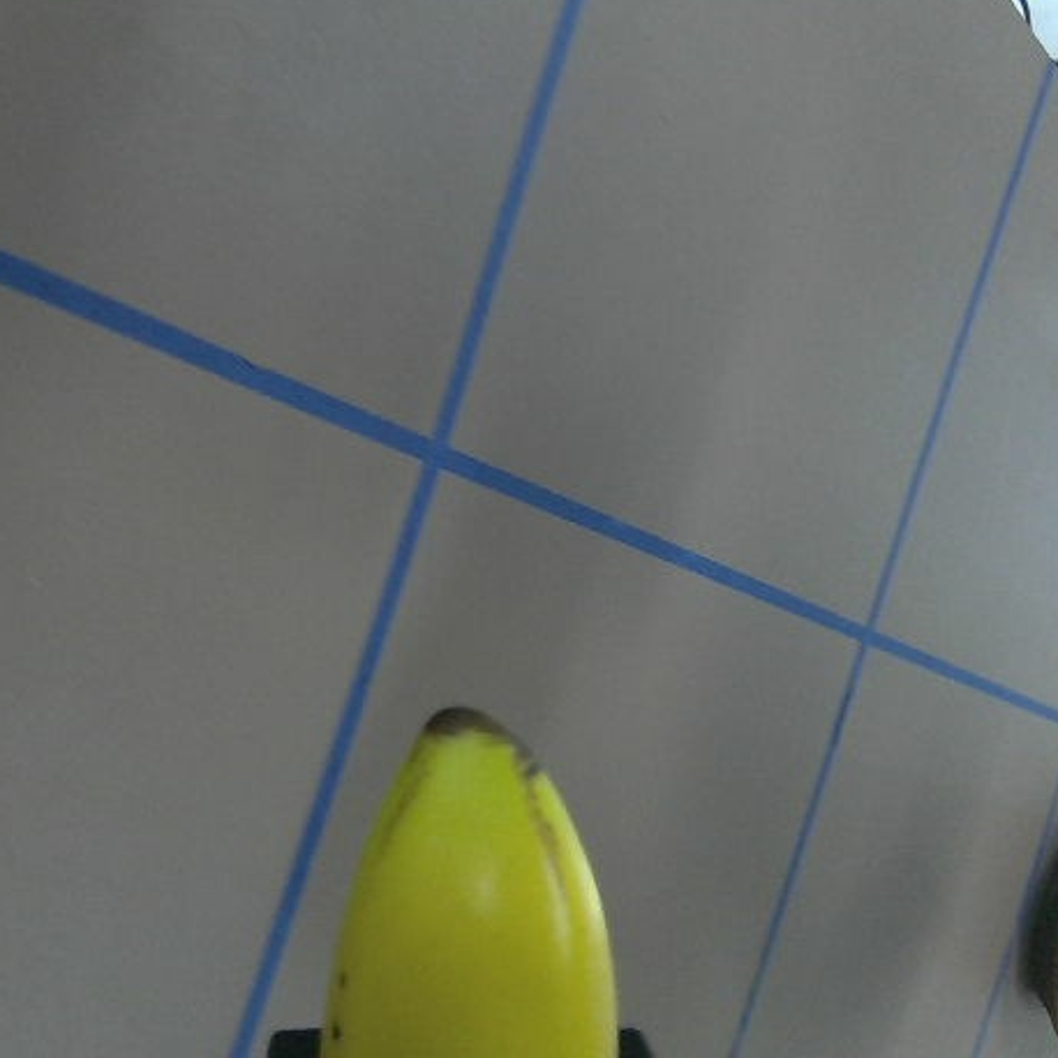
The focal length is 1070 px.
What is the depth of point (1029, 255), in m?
0.679
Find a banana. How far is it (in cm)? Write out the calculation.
Location: (477, 952)
Opposite edges: (354, 882), (594, 882)
Size in the image = 594 - 354 = 240 px
True size ≈ 3.1 cm
Depth = focal length * true size / size in the image = 1070 * 3.1 / 240 = 13.8 cm
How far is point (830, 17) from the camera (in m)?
0.532
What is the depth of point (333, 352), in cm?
40.9
